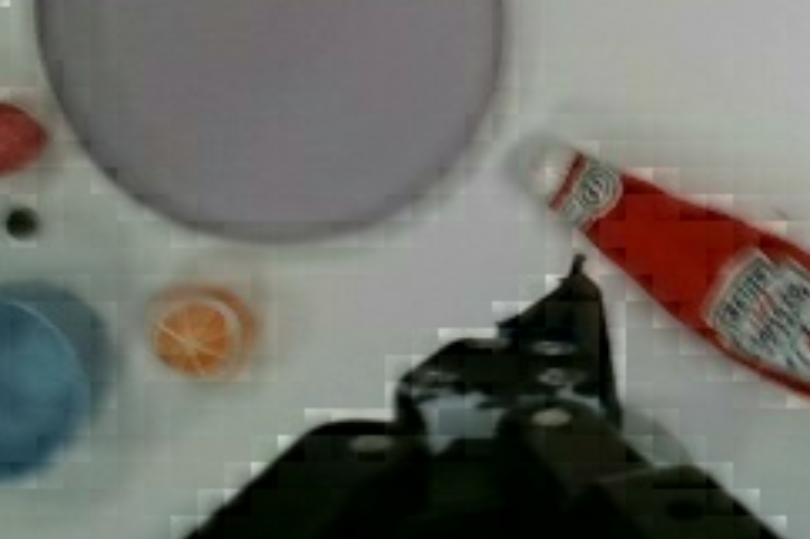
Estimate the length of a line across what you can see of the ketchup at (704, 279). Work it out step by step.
Real size ≈ 6.1 cm
Endpoints: (682, 324), (735, 219)
Size in the image = sqrt((735 - 682)^2 + (324 - 219)^2) = 118 px
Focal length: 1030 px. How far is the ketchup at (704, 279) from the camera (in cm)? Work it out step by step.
Distance = focal length * real size / size in the image = 1030 * 6.1 / 118 = 53.2 cm
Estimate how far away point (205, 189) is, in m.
0.553
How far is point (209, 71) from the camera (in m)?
0.556
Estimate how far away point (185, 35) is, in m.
0.556
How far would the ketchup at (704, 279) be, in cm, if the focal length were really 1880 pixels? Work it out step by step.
Distance = focal length * real size / size in the image = 1880 * 6.1 / 118 = 97.2 cm
